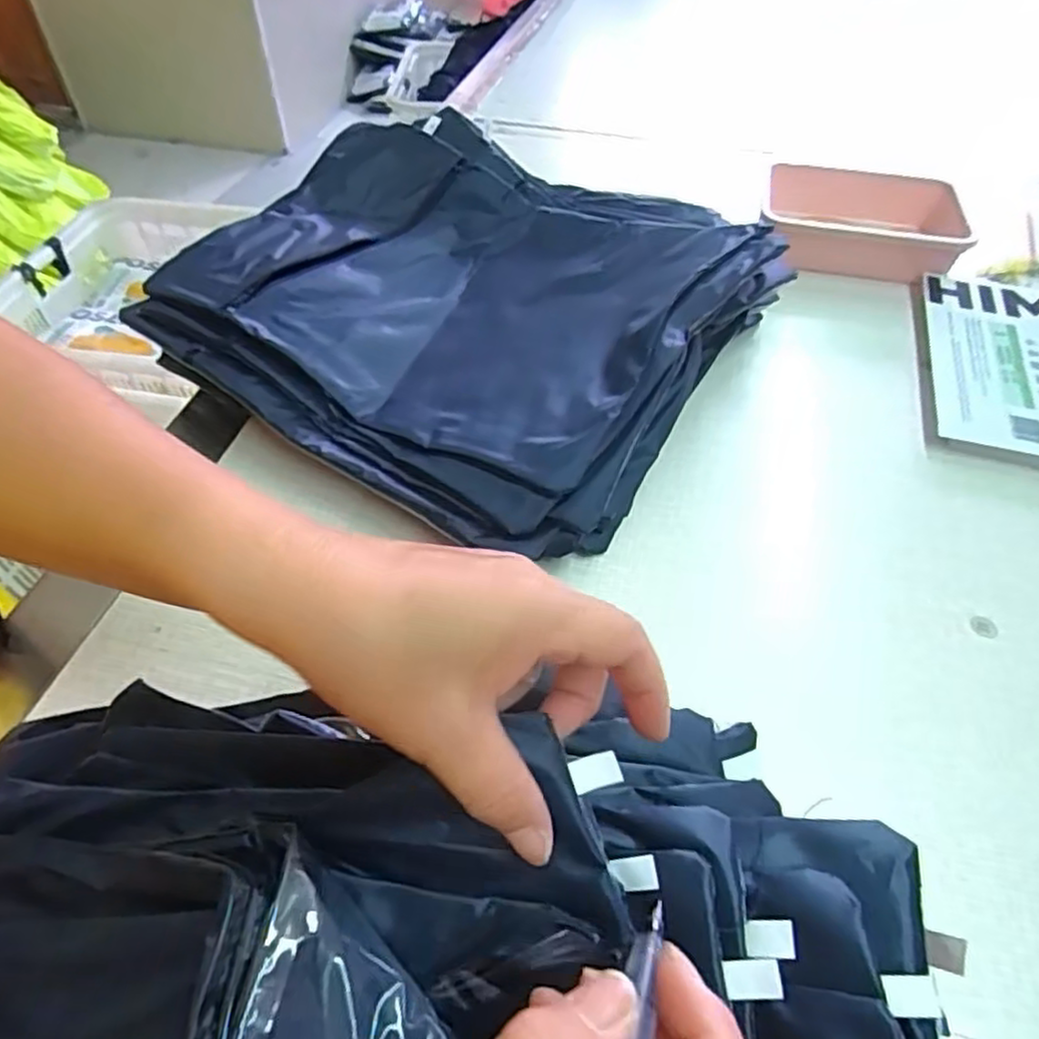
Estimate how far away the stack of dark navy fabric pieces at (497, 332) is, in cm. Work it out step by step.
Opposite edges: (158, 268), (608, 548)
True size ~ 37.2 cm
Apparent size = sqrt((608 - 158)**2 + (548 - 268)**2) = 530 px
Focal length ~ 690 px
Depth = focal length * true size / apparent size = 690 * 37.2 / 530 = 48.4 cm
